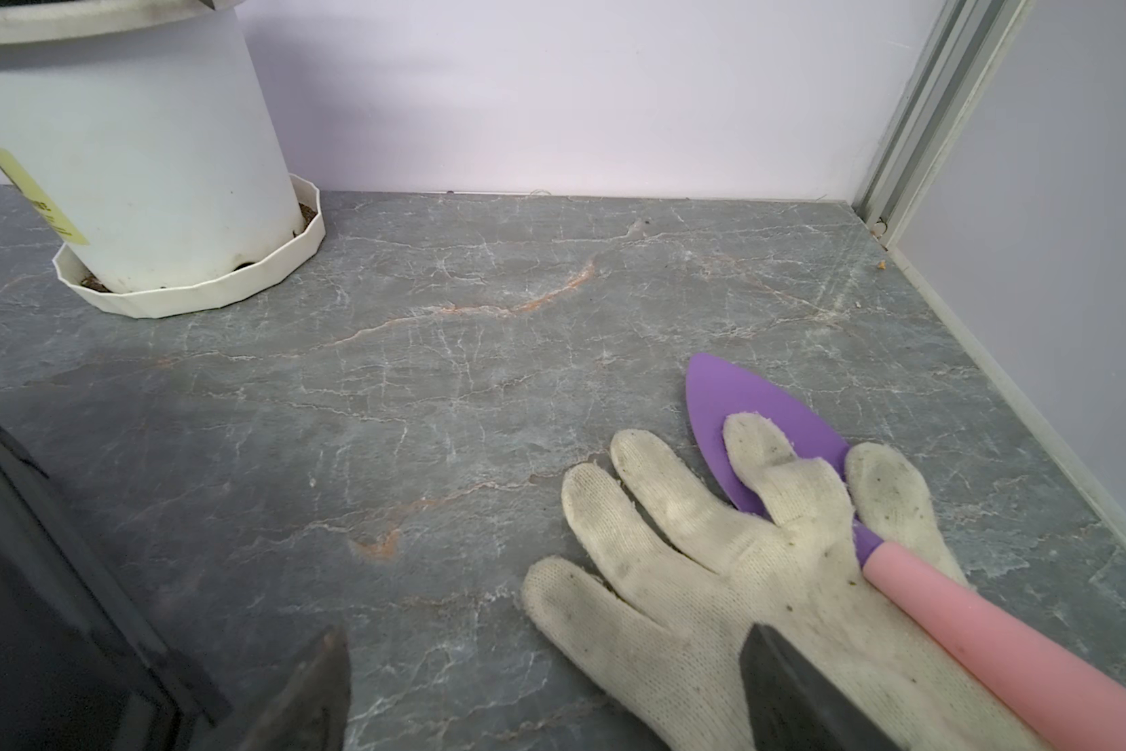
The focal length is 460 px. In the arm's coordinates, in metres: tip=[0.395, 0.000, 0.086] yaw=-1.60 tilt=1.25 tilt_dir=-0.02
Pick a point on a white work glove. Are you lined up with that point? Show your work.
White work glove: pixel (698, 564)
Where the gripper would land if lowered straight down: (551, 738)
Gap right in the image ≈ 0.057 m
Gap up in the image ≈ 0.050 m
Image right, in the arm's axes = (cos(yaw), sin(yaw)) = (cos(-1.60), sin(-1.60)) = (-0.029, -1.000)
Image up, in the arm's axes = (-sin(yaw), cos(yaw)) = (1.000, -0.029)
Move = gap right × image right + gap up × image up = 0.057 × (-0.029, -1.000) + 0.050 × (1.000, -0.029) = (0.048, -0.058) m
Goal = tip + move = (0.395, 0.000) + (0.048, -0.058) = (0.443, -0.058) m
Length of the move = √(0.048² + (-0.058)²) = 0.075 m
Lined up (within 0.02 m)? 0.075 ≥ 0.02, so no
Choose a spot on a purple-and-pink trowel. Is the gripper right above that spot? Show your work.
Purple-and-pink trowel: pixel (719, 392)
Where the gripper would land if lowered straight down: (551, 738)
Gap right in the image ≈ 0.085 m
Gap up in the image ≈ 0.134 m
Image right, in the arm's axes = (cos(yaw), sin(yaw)) = (cos(-1.60), sin(-1.60)) = (-0.029, -1.000)
Image up, in the arm's axes = (-sin(yaw), cos(yaw)) = (1.000, -0.029)
Move = gap right × image right + gap up × image up = 0.085 × (-0.029, -1.000) + 0.134 × (1.000, -0.029) = (0.132, -0.089) m
Goal = tip + move = (0.395, 0.000) + (0.132, -0.089) = (0.527, -0.089) m
Length of the move = √(0.132² + (-0.089)²) = 0.159 m
Lined up (within 0.02 m)? 0.159 ≥ 0.02, so no
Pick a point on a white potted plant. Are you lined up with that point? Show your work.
White potted plant: pixel (120, 176)
Where the gripper would land if lowered straight down: (551, 738)
Gap right in the image ≈ -0.214 m
Gap up in the image ≈ 0.200 m
Image right, in the arm's axes = (cos(yaw), sin(yaw)) = (cos(-1.60), sin(-1.60)) = (-0.029, -1.000)
Image up, in the arm's axes = (-sin(yaw), cos(yaw)) = (1.000, -0.029)
Move = gap right × image right + gap up × image up = -0.214 × (-0.029, -1.000) + 0.200 × (1.000, -0.029) = (0.206, 0.208) m
Goal = tip + move = (0.395, 0.000) + (0.206, 0.208) = (0.601, 0.208) m
Length of the move = √(0.206² + 0.208²) = 0.293 m
Lined up (within 0.02 m)? 0.293 ≥ 0.02, so no
